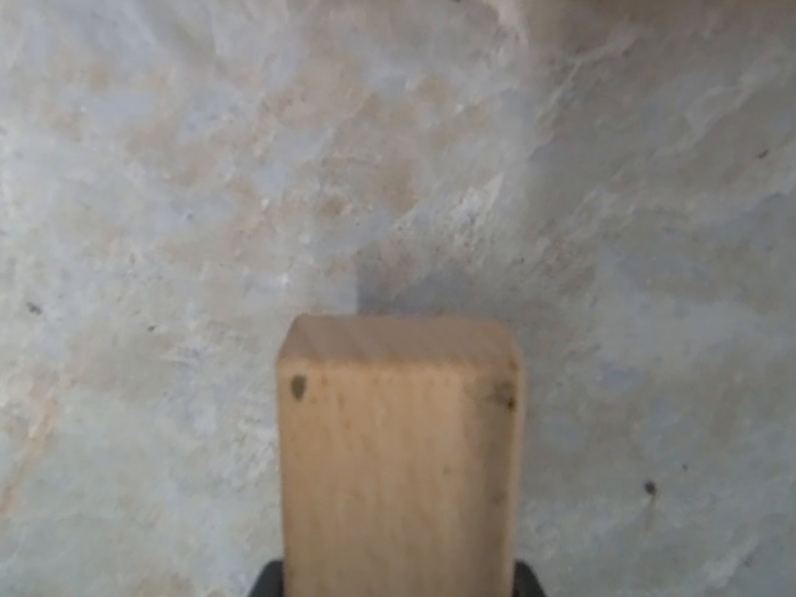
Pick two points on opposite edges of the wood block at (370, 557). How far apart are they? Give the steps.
Physical size ≈ 2.8 cm
Edge pixels: (285, 557), (513, 557)
Size in the image = 513 - 285 = 228 px
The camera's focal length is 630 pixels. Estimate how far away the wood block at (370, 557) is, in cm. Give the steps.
Depth = focal length × physical size / size in the image = 630 × 2.8 / 228 = 7.7 cm
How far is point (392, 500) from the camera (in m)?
0.077
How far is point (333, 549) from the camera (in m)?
0.078
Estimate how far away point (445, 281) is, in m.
0.108
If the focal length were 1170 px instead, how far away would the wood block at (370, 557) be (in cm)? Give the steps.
Depth = focal length × physical size / size in the image = 1170 × 2.8 / 228 = 14.4 cm
